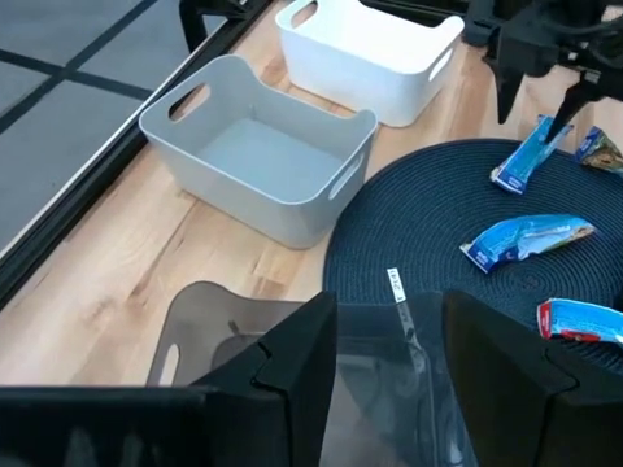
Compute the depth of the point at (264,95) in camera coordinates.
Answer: 47.3 cm
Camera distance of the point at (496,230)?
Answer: 37.7 cm
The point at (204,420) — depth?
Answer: 3.6 cm
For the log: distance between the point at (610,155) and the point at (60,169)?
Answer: 175.6 cm
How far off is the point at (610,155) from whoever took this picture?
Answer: 42.2 cm
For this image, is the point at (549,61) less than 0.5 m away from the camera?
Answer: yes
